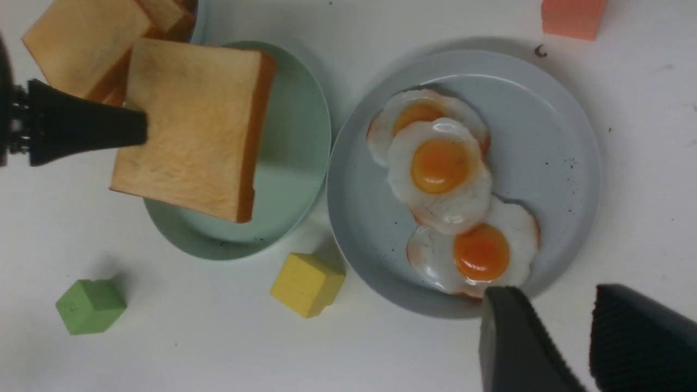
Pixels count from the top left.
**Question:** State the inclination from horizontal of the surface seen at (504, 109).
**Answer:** 2°

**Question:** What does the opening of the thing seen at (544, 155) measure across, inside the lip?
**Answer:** 17.6cm

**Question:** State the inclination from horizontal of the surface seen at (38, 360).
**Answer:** 0°

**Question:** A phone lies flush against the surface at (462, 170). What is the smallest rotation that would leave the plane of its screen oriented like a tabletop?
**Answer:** 24°

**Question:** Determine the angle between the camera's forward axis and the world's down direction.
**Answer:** 24°

